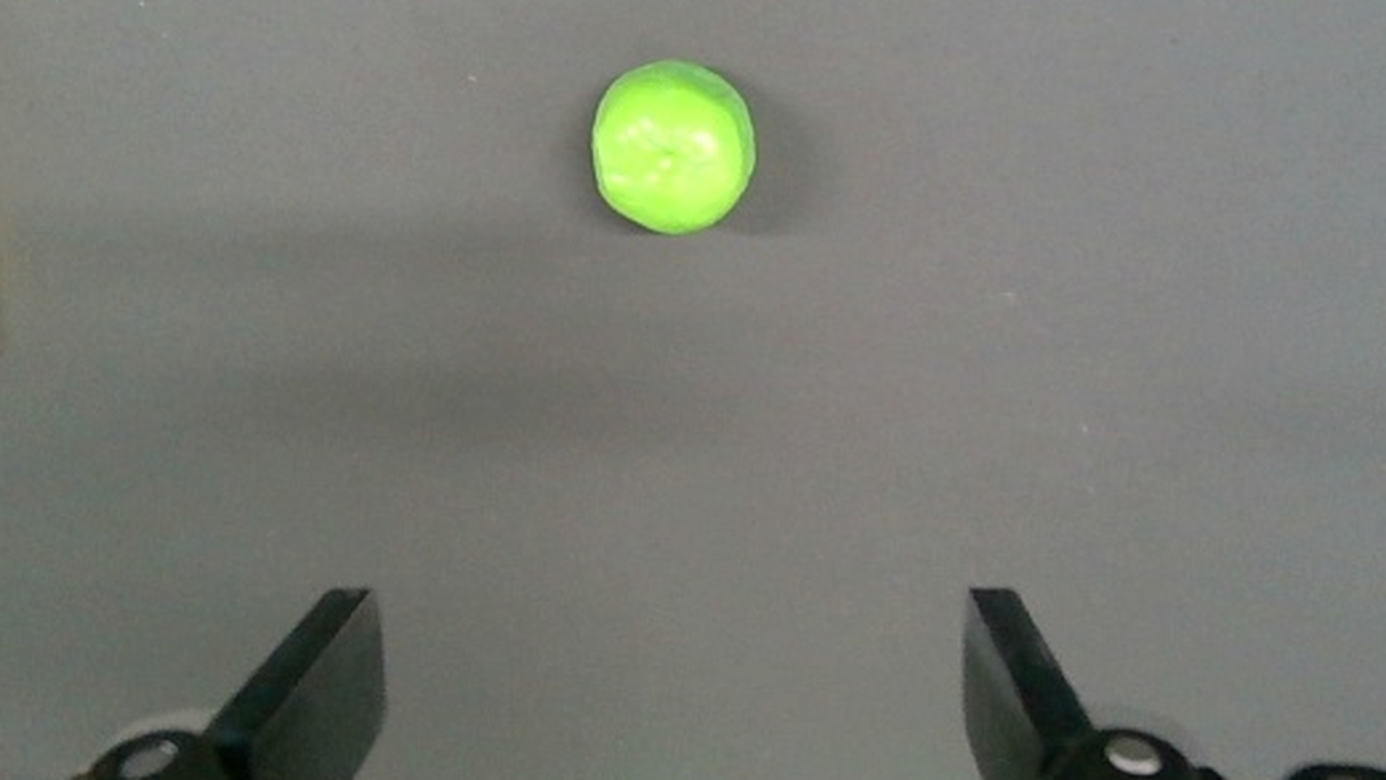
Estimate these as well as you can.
1. How wide should I open the fingers to get around the apple?
about 7.4 cm
2. camera to the apple distance pls
about 44.4 cm
